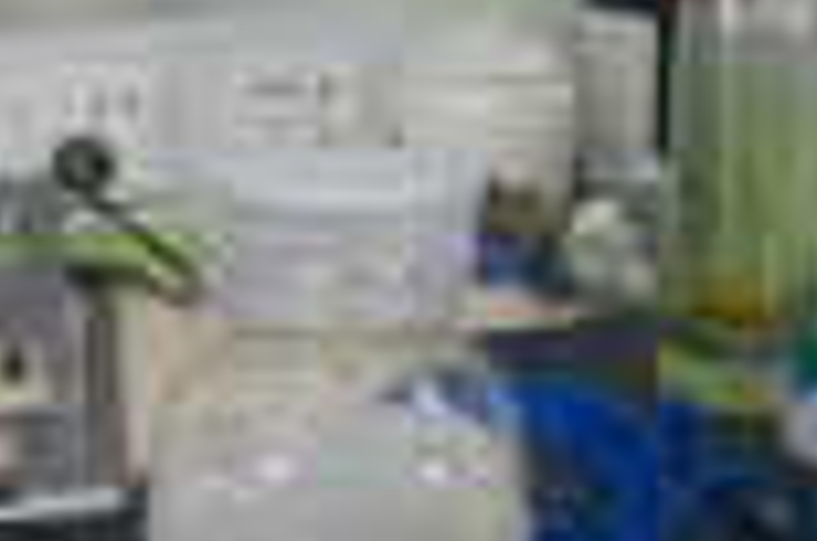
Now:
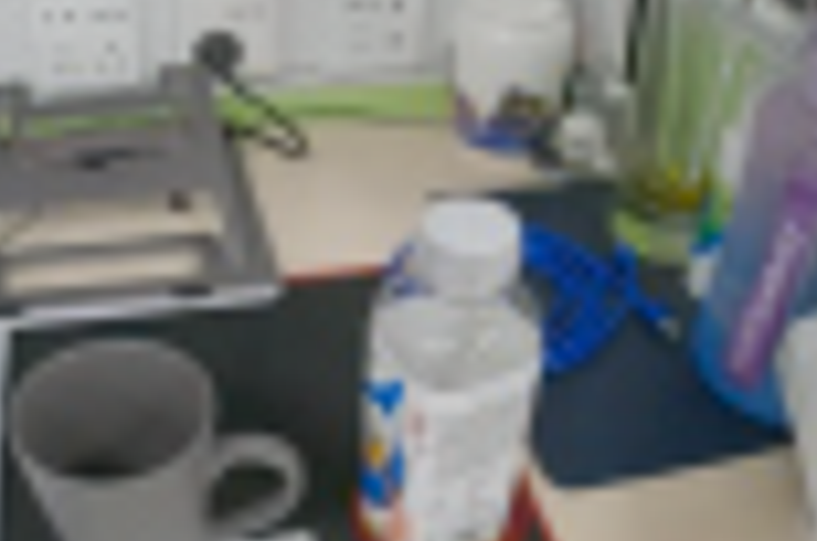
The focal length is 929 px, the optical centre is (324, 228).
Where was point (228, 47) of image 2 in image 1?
[96, 158]
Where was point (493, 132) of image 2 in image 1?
[472, 254]
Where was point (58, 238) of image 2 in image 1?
out of view
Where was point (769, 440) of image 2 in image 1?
out of view
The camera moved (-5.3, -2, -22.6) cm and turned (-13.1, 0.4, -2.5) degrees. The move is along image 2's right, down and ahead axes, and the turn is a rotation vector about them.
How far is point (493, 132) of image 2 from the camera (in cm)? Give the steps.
Same point in image 1: (472, 254)
Lens distortion: small
With the camera's turn undone = (472, 254) rotated by (13.1, -0.4, 2.5) degrees = (472, 46)
Disparity in y = 46 − 132 = -86 px
Pixels from centre = 46 − 228 = -182 px
Depth = (focal length × move down − pixels from centre × move ahead) / disparity = (929 × (-2) − (-182) × (-22.6)) / (-86) = (-1858 − 4113.2) / (-86) = -5971.2 / (-86) = 69.4 cm
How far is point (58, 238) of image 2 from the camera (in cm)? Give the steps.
Same point in image 1: out of view, so can't triangulate
Estimated depth ≈ 63.4 cm
